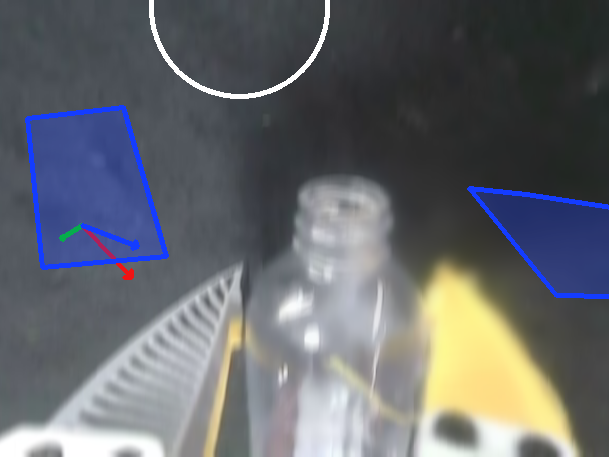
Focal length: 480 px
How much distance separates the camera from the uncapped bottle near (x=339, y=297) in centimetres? roughly 11.0 centimeters
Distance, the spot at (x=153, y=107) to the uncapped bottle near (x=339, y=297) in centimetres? roughly 6.8 centimeters
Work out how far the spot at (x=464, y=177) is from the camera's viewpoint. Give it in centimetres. roughly 12.0 centimeters
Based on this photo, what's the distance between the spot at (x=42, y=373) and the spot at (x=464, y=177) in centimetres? roughly 15.5 centimeters
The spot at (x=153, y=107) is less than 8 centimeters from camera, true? no
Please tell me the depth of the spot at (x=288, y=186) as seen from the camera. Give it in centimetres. roughly 12.8 centimeters
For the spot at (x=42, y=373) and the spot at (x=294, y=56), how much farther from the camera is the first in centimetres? roughly 5.5 centimeters
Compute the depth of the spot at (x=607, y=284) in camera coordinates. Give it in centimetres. roughly 12.7 centimeters
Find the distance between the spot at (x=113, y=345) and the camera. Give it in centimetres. roughly 15.9 centimeters
